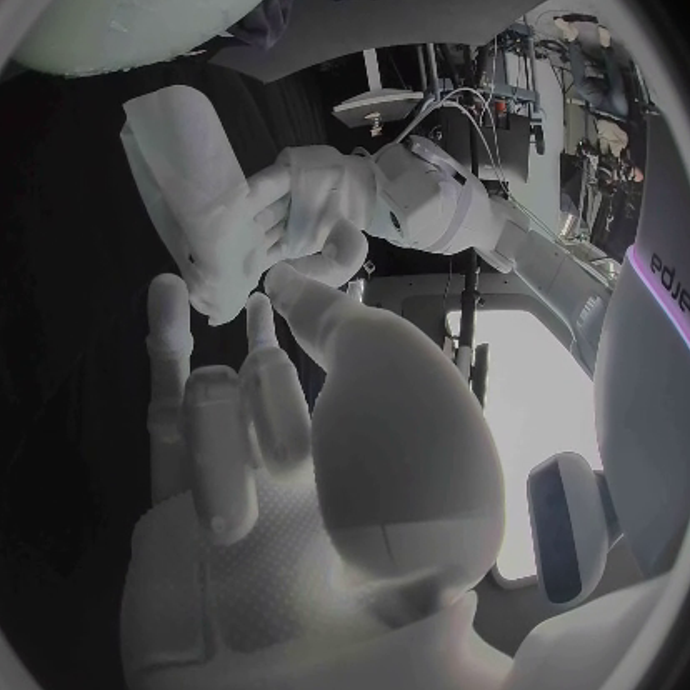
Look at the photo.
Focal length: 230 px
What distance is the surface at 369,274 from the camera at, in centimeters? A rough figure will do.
307
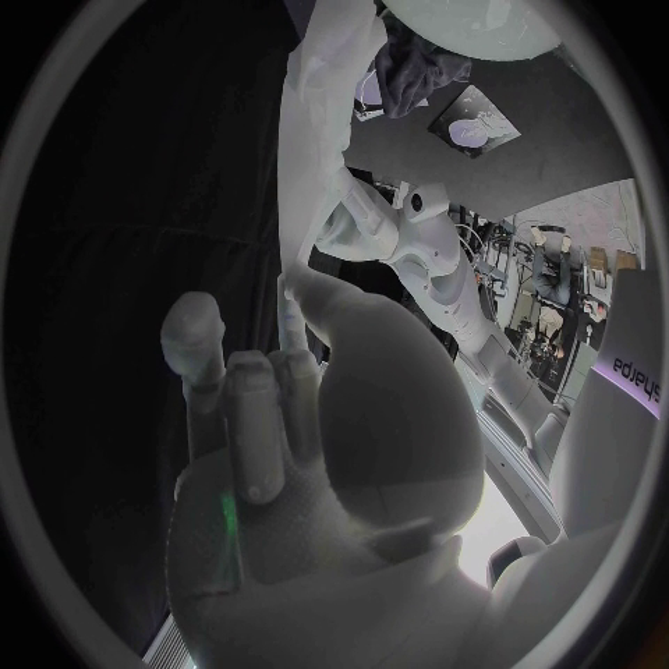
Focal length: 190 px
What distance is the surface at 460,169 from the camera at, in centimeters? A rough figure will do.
35
